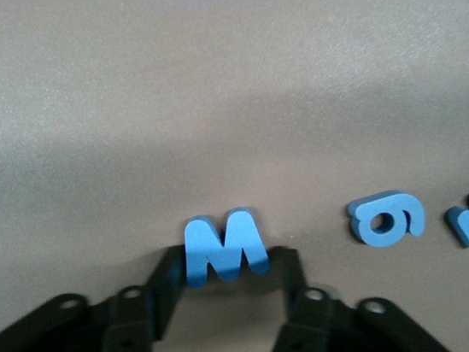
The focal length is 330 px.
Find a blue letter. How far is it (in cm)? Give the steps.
Pixel: (204, 249)
Opposite edges: (186, 254), (261, 239)
Span in pixels = √((261 − 186)² + (254 − 239)²) = 76 px
Physical span ≈ 3.4 cm
Distance from the camera = focal length × physical span ÷ span in pixels = 330 × 3.4 ÷ 76 = 14.8 cm
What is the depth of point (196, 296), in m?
0.157
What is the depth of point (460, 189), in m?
0.164
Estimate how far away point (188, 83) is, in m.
0.146
